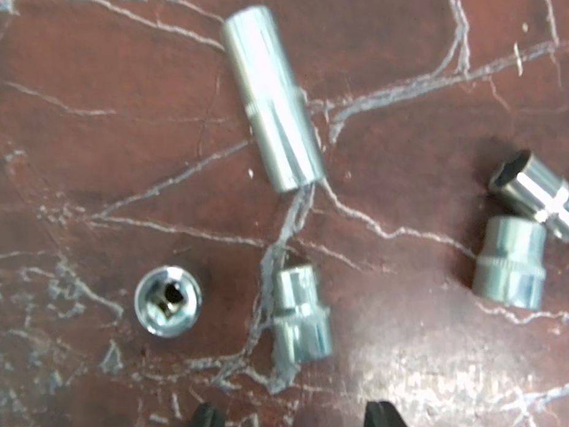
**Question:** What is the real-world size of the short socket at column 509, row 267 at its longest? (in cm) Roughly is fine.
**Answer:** Roughly 2 cm.

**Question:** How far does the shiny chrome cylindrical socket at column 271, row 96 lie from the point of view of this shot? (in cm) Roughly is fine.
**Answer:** Roughly 11 cm.

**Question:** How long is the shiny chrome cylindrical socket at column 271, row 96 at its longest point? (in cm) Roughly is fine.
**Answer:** Roughly 5 cm.

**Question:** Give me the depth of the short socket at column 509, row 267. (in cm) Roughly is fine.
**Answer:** Roughly 12 cm.

